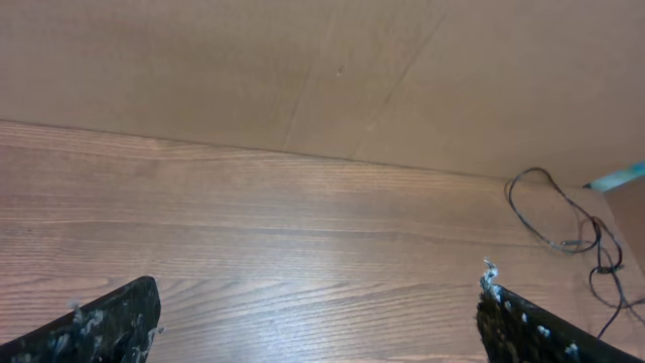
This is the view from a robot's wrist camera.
Straight-line distance, the spot at pixel x=585, y=305 to the spot at pixel x=202, y=325 in m? Number only.
0.774
Straight-line distance, the spot at pixel x=481, y=35 to the spot at pixel x=475, y=266 in m? Number only.
0.443
Straight-line distance, the spot at pixel x=456, y=306 to the spot at pixel x=520, y=25 in m? Number only.
0.477
Looking at this photo, what's the depth of the spot at pixel x=481, y=35 in m? Number only.
0.447
Along the optical axis, what's the offset from the spot at pixel x=202, y=325 to the spot at pixel x=475, y=266 in m? Number only.
0.182
